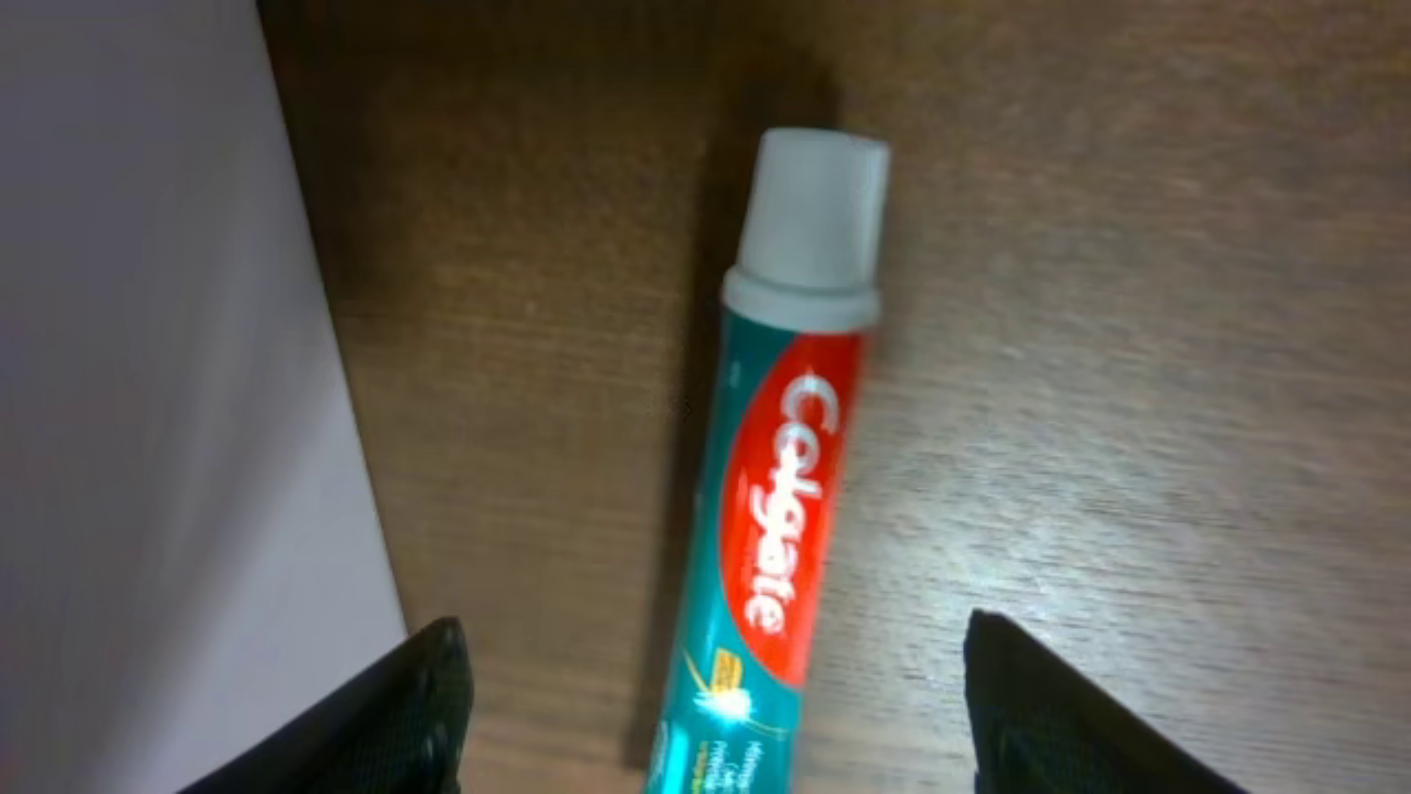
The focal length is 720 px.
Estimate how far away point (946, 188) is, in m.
0.10
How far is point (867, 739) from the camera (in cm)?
15.1
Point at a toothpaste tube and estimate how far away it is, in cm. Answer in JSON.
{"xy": [801, 294], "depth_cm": 9.4}
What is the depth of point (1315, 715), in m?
0.14
